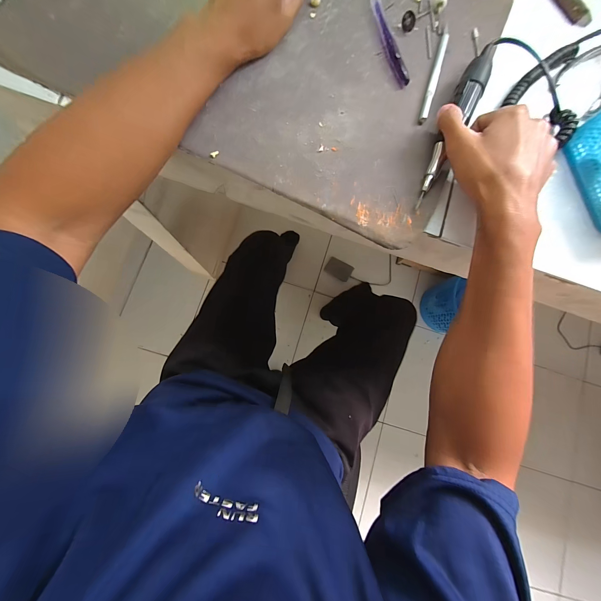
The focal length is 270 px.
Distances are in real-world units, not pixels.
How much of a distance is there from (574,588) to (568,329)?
3.215 ft

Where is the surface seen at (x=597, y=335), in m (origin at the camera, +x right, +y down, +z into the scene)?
(1.256, 0.147, 1.128)

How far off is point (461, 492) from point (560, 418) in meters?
1.347

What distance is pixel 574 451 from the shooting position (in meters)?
1.082

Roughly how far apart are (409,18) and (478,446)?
0.451 metres

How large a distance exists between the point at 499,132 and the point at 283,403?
0.417 meters

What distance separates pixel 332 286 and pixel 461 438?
82.3cm

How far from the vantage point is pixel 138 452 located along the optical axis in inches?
9.93

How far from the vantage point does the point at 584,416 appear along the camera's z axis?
3.649 feet

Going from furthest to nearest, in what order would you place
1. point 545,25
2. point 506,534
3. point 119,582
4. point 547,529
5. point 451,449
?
point 547,529 > point 545,25 > point 451,449 > point 506,534 > point 119,582

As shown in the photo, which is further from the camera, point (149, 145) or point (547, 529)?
point (547, 529)

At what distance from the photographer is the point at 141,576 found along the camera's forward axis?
0.164 metres

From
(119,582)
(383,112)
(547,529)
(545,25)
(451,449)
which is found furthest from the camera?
(547,529)

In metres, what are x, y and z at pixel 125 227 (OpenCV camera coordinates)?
(-0.511, -0.213, 0.781)

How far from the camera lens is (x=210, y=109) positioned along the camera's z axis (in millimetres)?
270

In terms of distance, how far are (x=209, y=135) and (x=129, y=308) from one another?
0.919 m

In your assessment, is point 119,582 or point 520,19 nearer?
point 119,582

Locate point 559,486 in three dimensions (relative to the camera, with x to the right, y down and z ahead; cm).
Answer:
(103.4, 74.2, 106.4)

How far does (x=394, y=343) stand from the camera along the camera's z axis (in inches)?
22.61

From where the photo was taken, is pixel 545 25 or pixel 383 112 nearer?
pixel 383 112

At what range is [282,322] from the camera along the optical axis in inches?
38.87

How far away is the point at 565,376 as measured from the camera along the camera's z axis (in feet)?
3.618

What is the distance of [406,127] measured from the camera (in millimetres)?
290
